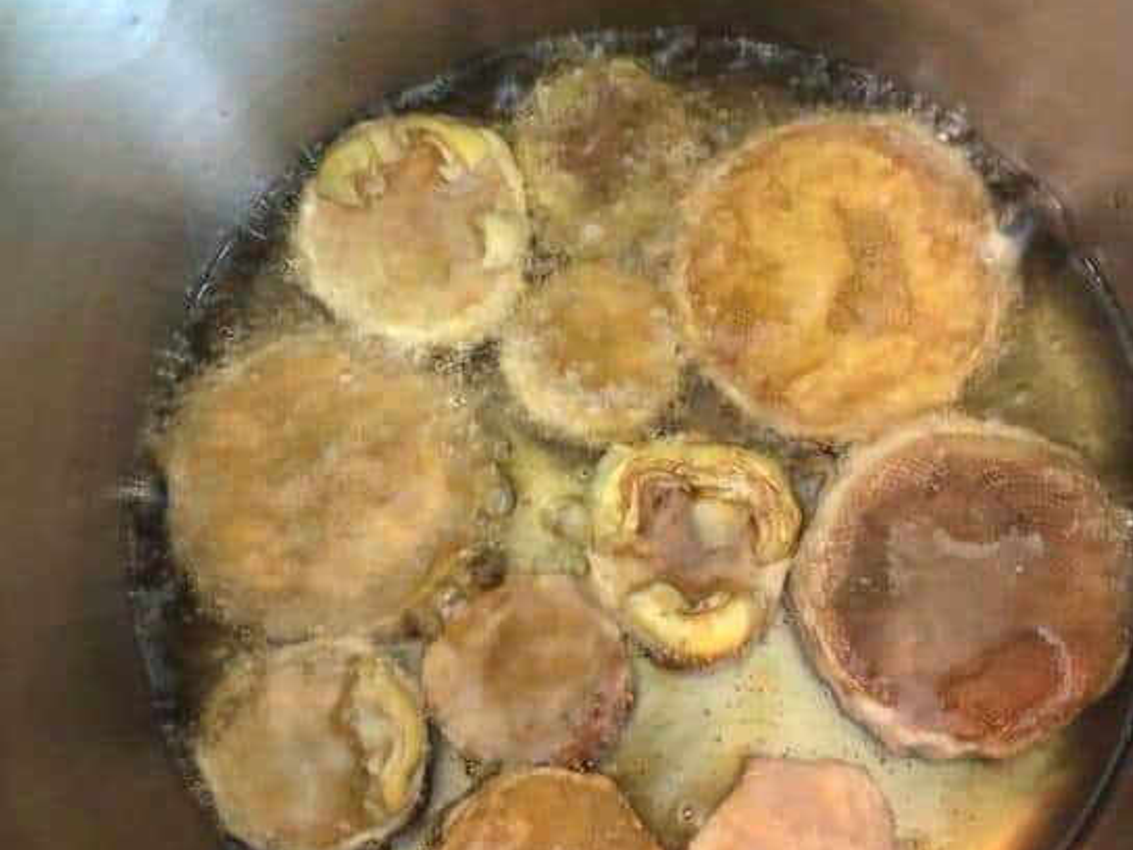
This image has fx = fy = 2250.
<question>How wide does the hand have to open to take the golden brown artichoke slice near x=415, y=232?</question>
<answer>about 5.5 centimetres</answer>
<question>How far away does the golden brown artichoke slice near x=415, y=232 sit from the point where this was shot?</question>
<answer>about 50.8 centimetres</answer>
